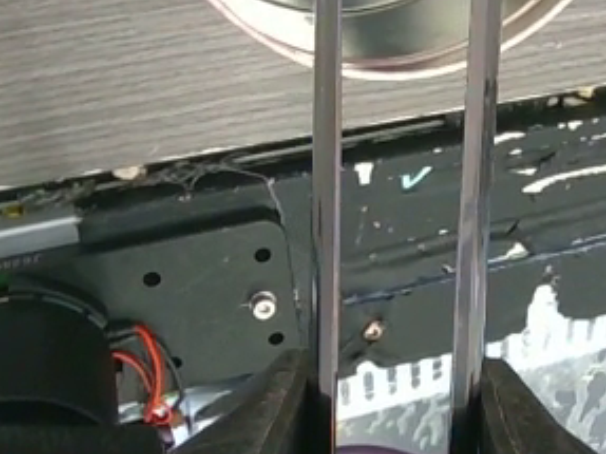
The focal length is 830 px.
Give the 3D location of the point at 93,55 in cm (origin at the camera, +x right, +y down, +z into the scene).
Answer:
(-6.3, -5.2, 26.6)

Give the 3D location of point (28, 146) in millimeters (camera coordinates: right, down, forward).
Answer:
(-86, -25, 276)

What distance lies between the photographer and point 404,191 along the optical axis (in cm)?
31.7

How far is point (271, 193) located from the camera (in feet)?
0.997

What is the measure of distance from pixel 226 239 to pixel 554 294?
0.496 ft

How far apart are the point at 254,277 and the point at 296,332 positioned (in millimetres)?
33

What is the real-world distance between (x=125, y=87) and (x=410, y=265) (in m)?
0.131

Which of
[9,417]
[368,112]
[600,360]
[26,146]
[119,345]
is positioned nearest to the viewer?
[9,417]

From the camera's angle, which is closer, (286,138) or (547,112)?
(286,138)

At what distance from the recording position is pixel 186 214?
30.2 centimetres

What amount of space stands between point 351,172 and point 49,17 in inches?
4.44

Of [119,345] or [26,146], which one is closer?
[26,146]

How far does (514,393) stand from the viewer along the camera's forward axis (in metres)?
0.118

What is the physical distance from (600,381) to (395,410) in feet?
0.357

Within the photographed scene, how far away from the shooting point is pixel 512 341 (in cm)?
36.9

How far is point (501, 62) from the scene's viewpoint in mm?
299

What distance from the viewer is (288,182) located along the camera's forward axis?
303 mm

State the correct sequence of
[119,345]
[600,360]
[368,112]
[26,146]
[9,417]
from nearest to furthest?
[9,417] → [26,146] → [368,112] → [119,345] → [600,360]

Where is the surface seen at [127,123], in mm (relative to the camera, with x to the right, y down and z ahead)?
(-56, -33, 280)

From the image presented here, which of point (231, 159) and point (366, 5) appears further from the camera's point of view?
point (231, 159)

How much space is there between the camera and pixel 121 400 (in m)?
0.328

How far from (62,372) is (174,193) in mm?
73

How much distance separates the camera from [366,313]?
1.113 ft
